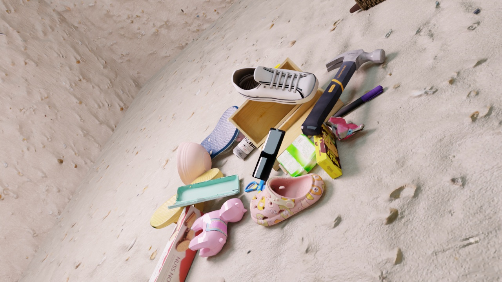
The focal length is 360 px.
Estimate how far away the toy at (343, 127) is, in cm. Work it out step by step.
Opposite edges: (328, 119), (361, 130)
Actual span across the view ~ 7.9 cm
Span in the image = sqrt((361 - 328)**2 + (130 - 119)**2) = 35 px
Depth = focal length * actual span / span in the image = 360 * 7.9 / 35 = 81.3 cm
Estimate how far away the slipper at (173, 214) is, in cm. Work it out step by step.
Opposite edges: (152, 227), (223, 174)
Actual span across the view ~ 26.9 cm
Span in the image = sqrt((223 - 152)**2 + (227 - 174)**2) = 89 px
Depth = focal length * actual span / span in the image = 360 * 26.9 / 89 = 108.8 cm
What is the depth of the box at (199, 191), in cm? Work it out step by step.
Opposite edges: (167, 207), (239, 191)
Actual span across the view ~ 20.4 cm
Span in the image = sqrt((239 - 167)**2 + (207 - 191)**2) = 74 px
Depth = focal length * actual span / span in the image = 360 * 20.4 / 74 = 99.2 cm
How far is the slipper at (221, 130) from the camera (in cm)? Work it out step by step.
Opposite edges: (238, 107), (206, 149)
Actual span across the view ~ 18.1 cm
Span in the image = sqrt((238 - 206)**2 + (149 - 107)**2) = 53 px
Depth = focal length * actual span / span in the image = 360 * 18.1 / 53 = 122.9 cm
